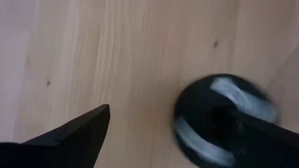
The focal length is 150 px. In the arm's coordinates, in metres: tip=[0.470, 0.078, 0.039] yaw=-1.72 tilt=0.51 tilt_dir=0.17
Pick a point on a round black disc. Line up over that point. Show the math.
Round black disc: pixel (205, 121)
Going straight down, the gripper lands at: (167, 110)
Offset right in the image ≈ 0.029 m
Offset up in the image ≈ -0.008 m
Image right, in the arm's axes = (cos(yaw), sin(yaw)) = (cos(-1.72), sin(-1.72)) = (-0.149, -0.989)
Image up, in the arm's axes = (-sin(yaw), cos(yaw)) = (0.989, -0.149)
Move = offset right * image right + offset up * image up = 0.029 * (-0.149, -0.989) + (-0.008) * (0.989, -0.149) = (-0.012, -0.027) m
Target = tip + move = (0.470, 0.078) + (-0.012, -0.027) = (0.458, 0.051) m
Distance to move = sqrt((-0.012)^2 + (-0.027)^2) = 0.030 m
Lined up before the move (within 0.02 m)? 0.030 >= 0.02, so no
